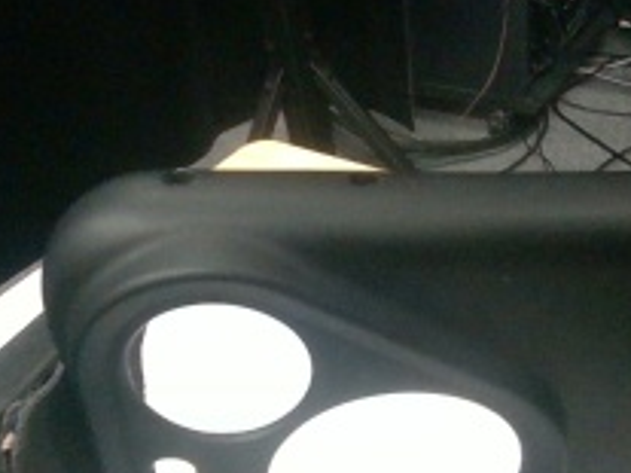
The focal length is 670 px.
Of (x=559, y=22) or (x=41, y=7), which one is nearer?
(x=41, y=7)

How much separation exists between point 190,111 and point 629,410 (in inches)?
58.97

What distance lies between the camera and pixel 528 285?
0.213 feet

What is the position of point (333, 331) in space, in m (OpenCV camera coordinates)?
(0.002, 0.009, 0.065)

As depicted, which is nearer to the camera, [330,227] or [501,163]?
[330,227]

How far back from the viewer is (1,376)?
7.3cm

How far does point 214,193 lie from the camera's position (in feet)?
0.217

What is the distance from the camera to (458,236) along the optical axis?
6.3 cm

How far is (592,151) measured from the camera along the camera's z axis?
161.0 centimetres

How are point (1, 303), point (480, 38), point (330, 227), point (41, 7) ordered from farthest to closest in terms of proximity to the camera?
point (480, 38)
point (41, 7)
point (1, 303)
point (330, 227)

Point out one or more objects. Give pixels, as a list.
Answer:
- black phone case (422, 440)

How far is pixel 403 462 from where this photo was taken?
0.081 metres

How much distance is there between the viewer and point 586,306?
66 millimetres

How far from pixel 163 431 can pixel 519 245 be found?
4.4cm

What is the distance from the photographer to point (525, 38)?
1534mm

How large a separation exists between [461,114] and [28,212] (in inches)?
43.91

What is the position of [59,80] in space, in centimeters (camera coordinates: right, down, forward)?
(-45.7, -27.6, 122.1)

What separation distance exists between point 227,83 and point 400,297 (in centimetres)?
155.9
